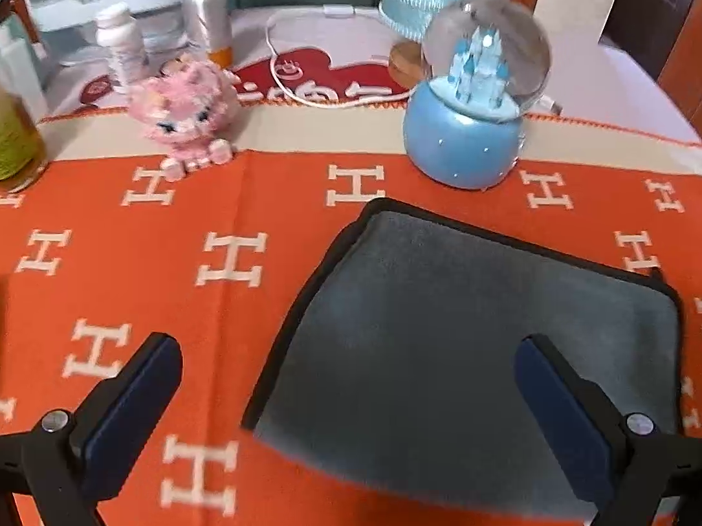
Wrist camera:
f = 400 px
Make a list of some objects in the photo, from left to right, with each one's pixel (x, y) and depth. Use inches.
- white bottle: [118, 32], 13.2 in
- pink cat figurine: [183, 109], 11.0 in
- white cable: [330, 11], 20.2 in
- dark gray cloth: [396, 376], 8.5 in

